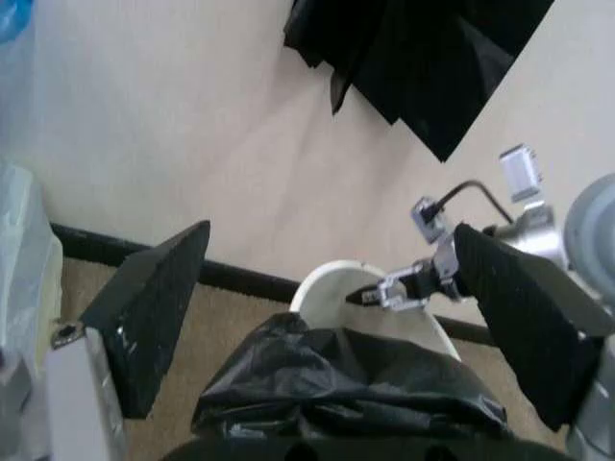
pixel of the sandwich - no sandwich in view
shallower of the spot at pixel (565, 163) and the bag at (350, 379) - the bag at (350, 379)
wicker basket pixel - wicker basket not visible
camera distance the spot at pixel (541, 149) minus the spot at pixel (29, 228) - 173 mm
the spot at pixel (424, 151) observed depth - 555 mm
